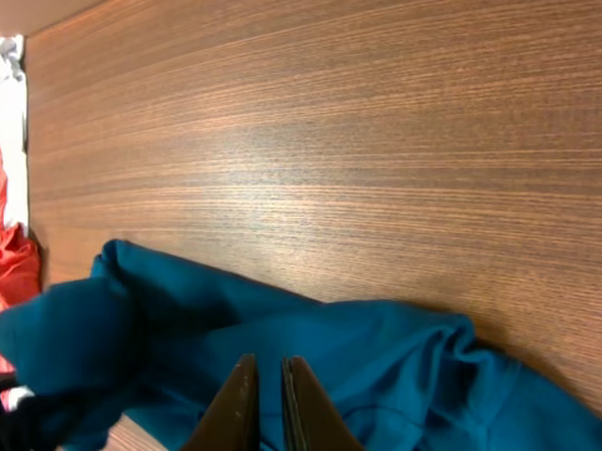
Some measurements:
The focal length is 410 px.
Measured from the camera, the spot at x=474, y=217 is 267mm away.
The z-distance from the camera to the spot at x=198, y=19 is 395mm.
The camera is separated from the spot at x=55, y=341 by 306mm.
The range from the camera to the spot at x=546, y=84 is 248mm.
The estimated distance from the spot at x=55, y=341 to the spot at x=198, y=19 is 322mm.
